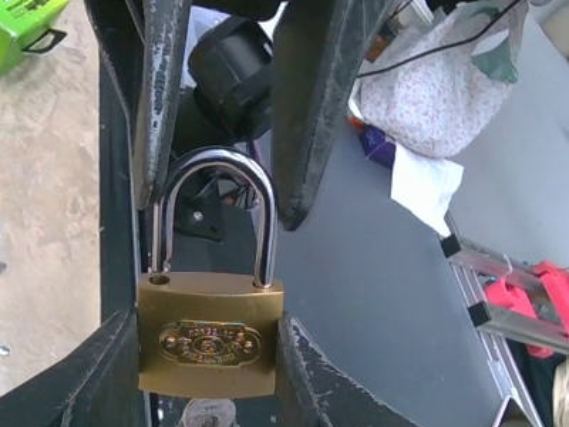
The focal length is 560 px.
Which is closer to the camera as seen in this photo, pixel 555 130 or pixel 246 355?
pixel 246 355

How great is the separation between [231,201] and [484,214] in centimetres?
227.8

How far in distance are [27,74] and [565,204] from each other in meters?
2.451

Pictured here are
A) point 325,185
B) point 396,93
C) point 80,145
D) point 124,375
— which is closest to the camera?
point 124,375

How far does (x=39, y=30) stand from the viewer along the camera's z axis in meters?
0.446

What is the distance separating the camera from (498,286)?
92.0 centimetres

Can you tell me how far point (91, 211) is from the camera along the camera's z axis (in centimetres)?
43.2

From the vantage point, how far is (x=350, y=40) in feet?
0.432

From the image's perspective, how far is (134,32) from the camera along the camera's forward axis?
0.156 meters

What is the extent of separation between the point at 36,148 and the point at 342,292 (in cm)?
34.0

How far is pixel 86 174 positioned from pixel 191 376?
34.7 centimetres

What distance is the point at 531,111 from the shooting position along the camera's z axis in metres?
2.716

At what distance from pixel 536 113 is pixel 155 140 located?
2.879 metres

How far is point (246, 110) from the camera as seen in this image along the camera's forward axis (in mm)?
448

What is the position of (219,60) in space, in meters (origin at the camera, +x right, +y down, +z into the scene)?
(-0.052, -0.122, 0.446)

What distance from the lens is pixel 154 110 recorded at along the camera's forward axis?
12.1 cm

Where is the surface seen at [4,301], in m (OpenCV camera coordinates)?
(-0.180, 0.056, 0.340)

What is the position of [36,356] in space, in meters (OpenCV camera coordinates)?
(-0.157, 0.090, 0.334)

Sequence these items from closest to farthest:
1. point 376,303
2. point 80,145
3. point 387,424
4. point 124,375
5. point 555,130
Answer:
point 387,424 < point 124,375 < point 80,145 < point 376,303 < point 555,130

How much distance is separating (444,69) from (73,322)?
0.670m

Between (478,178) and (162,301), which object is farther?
(478,178)

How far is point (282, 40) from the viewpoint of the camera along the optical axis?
165 mm

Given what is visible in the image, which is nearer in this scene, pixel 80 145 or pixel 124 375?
pixel 124 375
